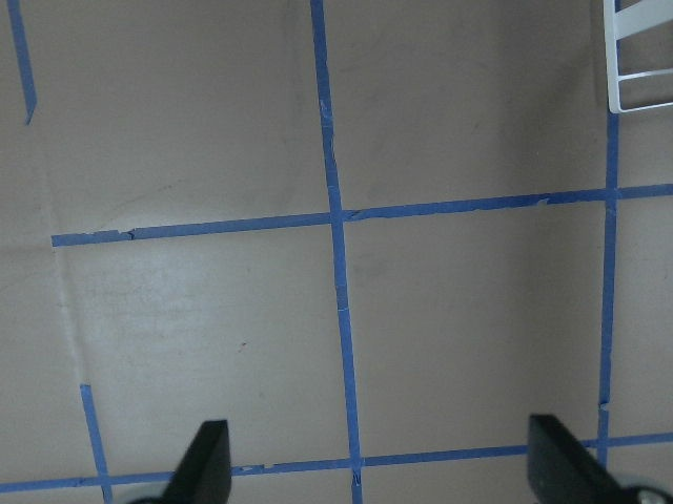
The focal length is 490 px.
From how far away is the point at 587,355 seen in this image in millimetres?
453

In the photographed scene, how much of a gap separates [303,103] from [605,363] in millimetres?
363

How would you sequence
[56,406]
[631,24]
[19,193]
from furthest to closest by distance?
[56,406]
[19,193]
[631,24]

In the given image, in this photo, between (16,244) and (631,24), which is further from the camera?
(16,244)

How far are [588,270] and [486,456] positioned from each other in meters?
0.202

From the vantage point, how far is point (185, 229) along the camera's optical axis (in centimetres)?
42.9

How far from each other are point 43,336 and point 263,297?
0.677 feet

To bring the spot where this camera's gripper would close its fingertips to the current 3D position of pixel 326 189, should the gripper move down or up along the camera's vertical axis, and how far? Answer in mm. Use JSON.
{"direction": "up", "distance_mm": 112}

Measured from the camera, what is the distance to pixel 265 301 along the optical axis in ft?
1.452

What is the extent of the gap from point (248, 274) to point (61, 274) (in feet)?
0.549

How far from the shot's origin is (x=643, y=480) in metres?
0.476

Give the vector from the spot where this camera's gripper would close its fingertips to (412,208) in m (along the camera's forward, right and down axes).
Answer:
(0.266, 0.053, -0.096)

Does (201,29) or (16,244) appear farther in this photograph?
(16,244)

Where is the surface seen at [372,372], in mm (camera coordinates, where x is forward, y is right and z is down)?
(456, 32, 112)

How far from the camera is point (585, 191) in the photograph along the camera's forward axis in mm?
423

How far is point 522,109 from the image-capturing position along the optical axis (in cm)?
41.0

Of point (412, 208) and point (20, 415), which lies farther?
point (20, 415)

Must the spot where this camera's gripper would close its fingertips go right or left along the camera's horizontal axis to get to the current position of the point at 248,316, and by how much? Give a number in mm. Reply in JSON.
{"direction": "left", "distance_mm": 94}

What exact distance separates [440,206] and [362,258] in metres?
0.082

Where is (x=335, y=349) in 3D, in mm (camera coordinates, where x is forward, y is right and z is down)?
(451, -3, 90)

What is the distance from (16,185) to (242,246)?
0.201 meters

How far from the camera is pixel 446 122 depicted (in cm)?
41.2

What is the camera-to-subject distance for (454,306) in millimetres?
444

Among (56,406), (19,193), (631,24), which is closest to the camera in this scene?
(631,24)

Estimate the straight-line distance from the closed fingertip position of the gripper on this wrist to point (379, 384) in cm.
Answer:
30.7

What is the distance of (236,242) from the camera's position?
0.432m

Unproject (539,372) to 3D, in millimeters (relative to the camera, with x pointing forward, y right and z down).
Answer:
(456, 188, 112)
